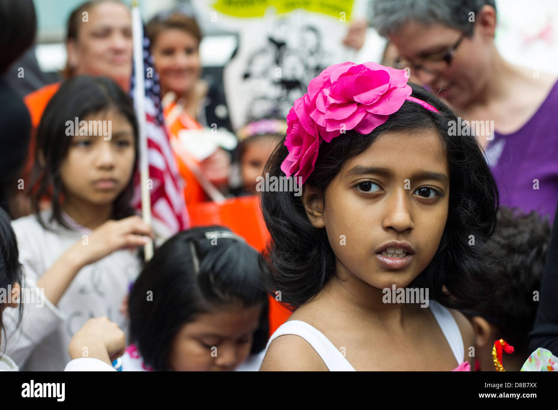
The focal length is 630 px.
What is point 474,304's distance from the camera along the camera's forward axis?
2.08 metres

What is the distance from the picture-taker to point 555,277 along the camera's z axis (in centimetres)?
170

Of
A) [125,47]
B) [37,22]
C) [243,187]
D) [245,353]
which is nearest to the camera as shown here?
[245,353]

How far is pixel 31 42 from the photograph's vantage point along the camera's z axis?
3090 millimetres

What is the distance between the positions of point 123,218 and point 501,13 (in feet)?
15.3

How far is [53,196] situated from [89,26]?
149 centimetres

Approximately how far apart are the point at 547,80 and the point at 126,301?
7.56 ft

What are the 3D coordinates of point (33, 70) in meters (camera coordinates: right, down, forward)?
(-1.97, -1.08, 5.02)

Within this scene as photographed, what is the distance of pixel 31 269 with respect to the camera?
108 inches

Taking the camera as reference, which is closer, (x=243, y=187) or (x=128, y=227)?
(x=128, y=227)

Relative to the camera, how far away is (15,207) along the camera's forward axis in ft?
10.6

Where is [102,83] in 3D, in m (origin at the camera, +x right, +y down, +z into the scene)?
(-0.91, -0.63, 3.24)

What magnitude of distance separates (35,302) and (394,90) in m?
1.60

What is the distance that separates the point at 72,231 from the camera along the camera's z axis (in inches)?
118

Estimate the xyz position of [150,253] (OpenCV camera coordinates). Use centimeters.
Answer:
(-60, 22, 291)

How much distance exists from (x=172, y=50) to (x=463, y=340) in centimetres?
334

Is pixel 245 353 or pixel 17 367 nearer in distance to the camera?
pixel 17 367

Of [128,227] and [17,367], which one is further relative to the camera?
[128,227]

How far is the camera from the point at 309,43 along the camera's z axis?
4.70 metres

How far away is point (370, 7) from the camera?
11.0 ft

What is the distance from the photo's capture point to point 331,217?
1719mm

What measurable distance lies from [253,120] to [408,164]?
330 centimetres

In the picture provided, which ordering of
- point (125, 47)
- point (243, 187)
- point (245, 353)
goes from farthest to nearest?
point (243, 187), point (125, 47), point (245, 353)
